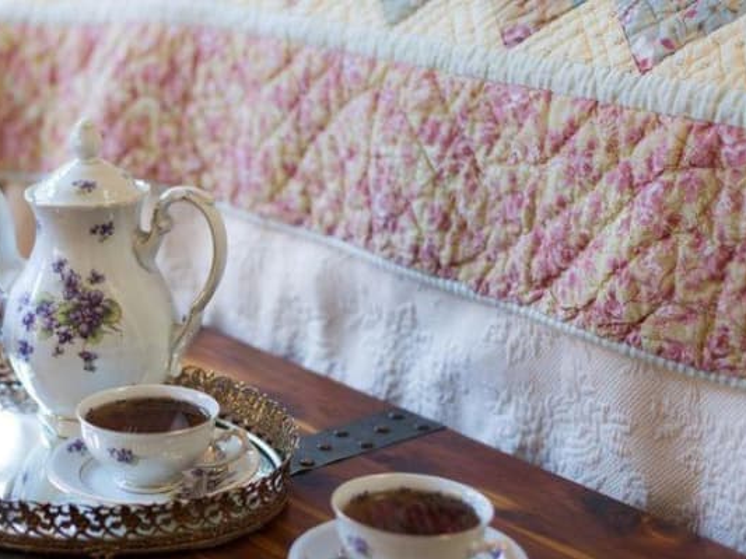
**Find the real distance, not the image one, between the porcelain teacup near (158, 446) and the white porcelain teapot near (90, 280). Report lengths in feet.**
0.5 ft.

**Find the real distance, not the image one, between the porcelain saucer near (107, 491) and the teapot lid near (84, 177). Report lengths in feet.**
0.7 ft.

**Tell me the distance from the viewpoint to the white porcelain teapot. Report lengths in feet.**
4.8 ft.

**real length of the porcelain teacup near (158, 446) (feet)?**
0.3 ft.

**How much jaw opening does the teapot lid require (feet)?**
0.2 ft.

